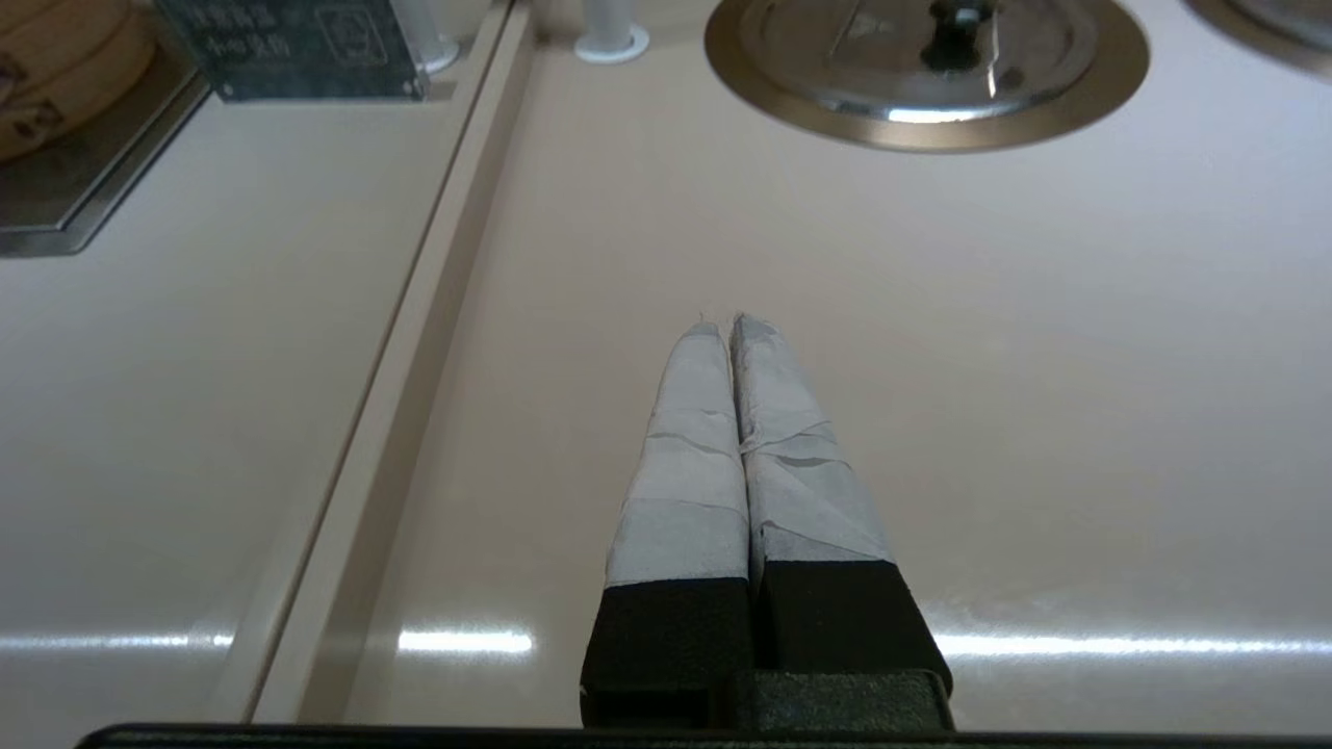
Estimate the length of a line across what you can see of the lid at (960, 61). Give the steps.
Physical size ≈ 22.3 cm
Edges: (752, 61), (1093, 61)
Apparent size = 1093 - 752 = 341 px
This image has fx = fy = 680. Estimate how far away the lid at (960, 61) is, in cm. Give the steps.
Depth = focal length × physical size / apparent size = 680 × 22.3 / 341 = 44.5 cm
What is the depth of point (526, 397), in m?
0.304
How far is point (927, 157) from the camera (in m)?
0.397
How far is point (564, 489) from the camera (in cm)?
27.3
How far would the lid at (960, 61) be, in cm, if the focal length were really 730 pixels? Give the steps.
Depth = focal length × physical size / apparent size = 730 × 22.3 / 341 = 47.7 cm
